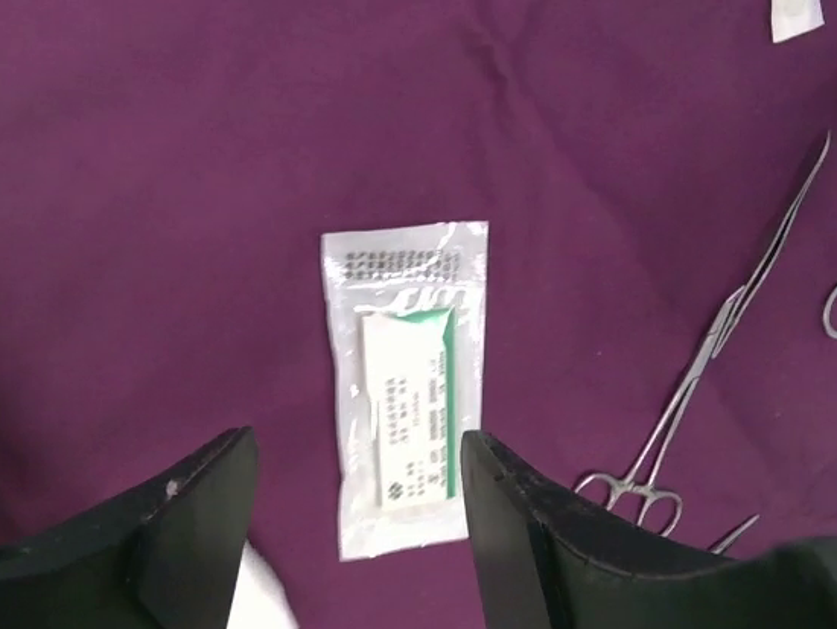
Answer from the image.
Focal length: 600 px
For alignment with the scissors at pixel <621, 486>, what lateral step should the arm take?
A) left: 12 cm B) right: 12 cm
B

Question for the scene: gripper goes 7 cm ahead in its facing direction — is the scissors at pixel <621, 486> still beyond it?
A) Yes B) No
B

